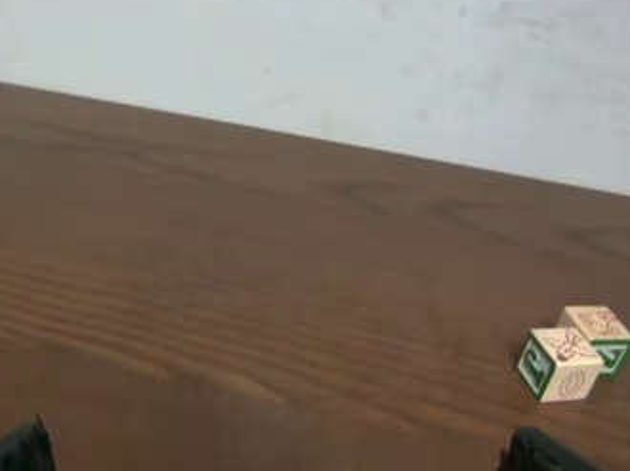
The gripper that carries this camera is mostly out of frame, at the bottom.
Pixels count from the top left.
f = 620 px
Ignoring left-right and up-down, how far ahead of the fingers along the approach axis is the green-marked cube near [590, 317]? Around 23.7 centimeters forward.
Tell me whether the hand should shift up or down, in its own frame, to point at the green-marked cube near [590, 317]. You'd move down.
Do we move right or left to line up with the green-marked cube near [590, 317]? The green-marked cube near [590, 317]? right.
